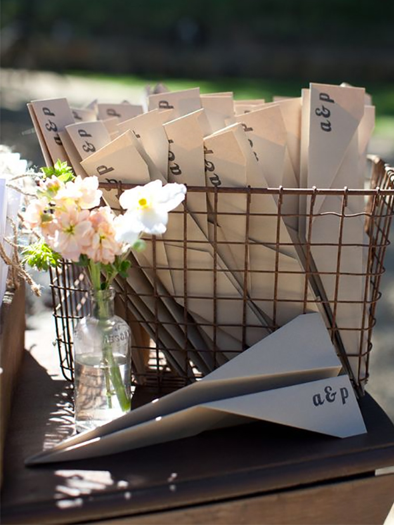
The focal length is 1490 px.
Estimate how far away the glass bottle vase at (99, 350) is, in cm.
110.2
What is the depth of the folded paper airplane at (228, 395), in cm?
109.2
